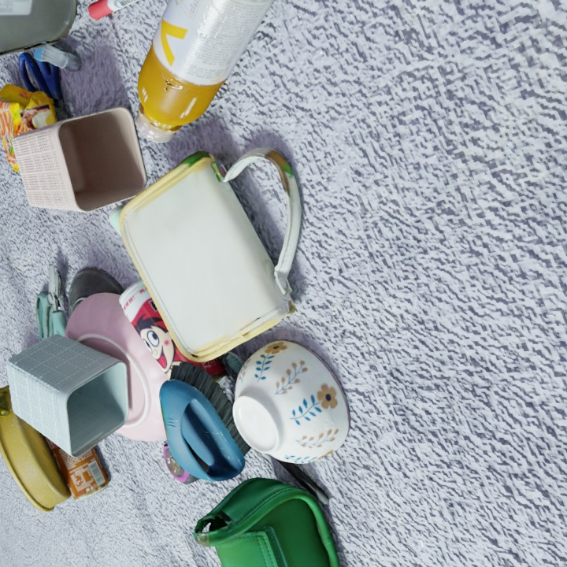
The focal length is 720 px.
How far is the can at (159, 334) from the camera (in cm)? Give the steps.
Edge pixels: (126, 288), (218, 381)
Real size across the line of sight ~ 13.5 cm
Apparent size = sqrt((218 - 126)**2 + (381 - 288)**2) = 131 px
Distance from the camera = focal length * real size / apparent size = 720 * 13.5 / 131 = 74.2 cm
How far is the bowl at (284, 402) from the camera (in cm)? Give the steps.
Edge pixels: (291, 341), (291, 463)
Real size across the line of sight ~ 10.9 cm
Apparent size = 463 - 341 = 122 px
Distance from the camera = focal length * real size / apparent size = 720 * 10.9 / 122 = 64.3 cm
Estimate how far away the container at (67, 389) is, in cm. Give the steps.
Edge pixels: (10, 395), (128, 395)
Real size across the line of sight ~ 13.2 cm
Apparent size = 128 - 10 = 118 px
Distance from the camera = focal length * real size / apparent size = 720 * 13.2 / 118 = 80.5 cm
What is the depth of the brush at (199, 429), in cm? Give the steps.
Edge pixels: (175, 365), (223, 481)
Real size across the line of sight ~ 11.8 cm
Apparent size = sqrt((223 - 175)**2 + (481 - 365)**2) = 126 px
Distance from the camera = focal length * real size / apparent size = 720 * 11.8 / 126 = 67.4 cm
